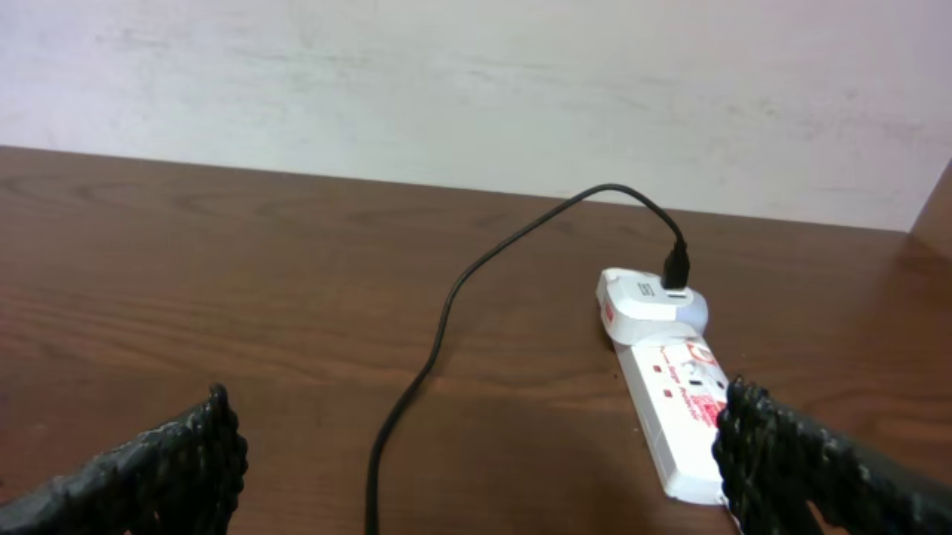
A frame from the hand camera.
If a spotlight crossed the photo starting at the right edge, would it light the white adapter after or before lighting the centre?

Before

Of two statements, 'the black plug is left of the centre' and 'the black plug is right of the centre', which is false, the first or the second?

The first

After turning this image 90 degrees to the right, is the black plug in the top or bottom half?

Bottom

